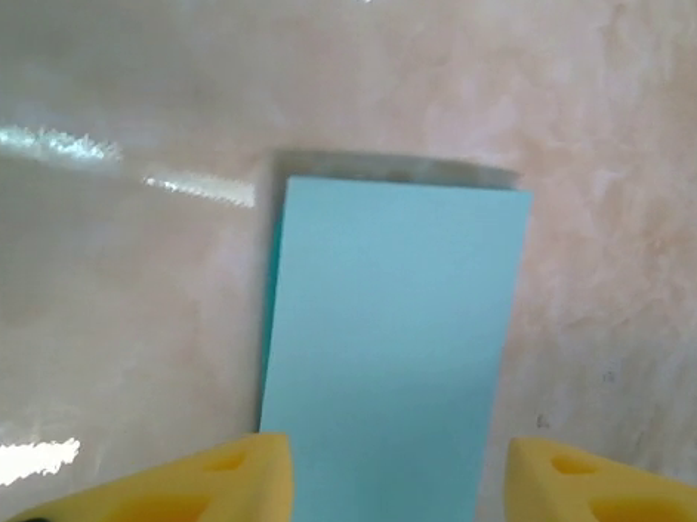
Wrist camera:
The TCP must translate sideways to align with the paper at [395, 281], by 0.1 centimeters left.
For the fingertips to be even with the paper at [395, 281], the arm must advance 7.7 centimeters.
